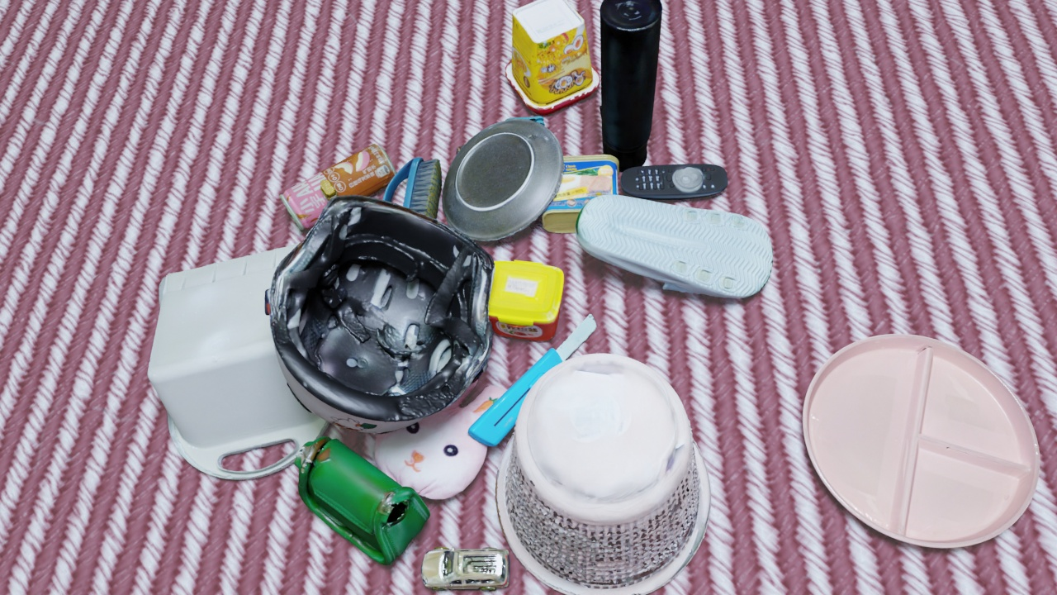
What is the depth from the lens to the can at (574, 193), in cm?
96.5
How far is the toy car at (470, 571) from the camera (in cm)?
76.4
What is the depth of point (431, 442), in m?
0.805
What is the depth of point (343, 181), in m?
0.975
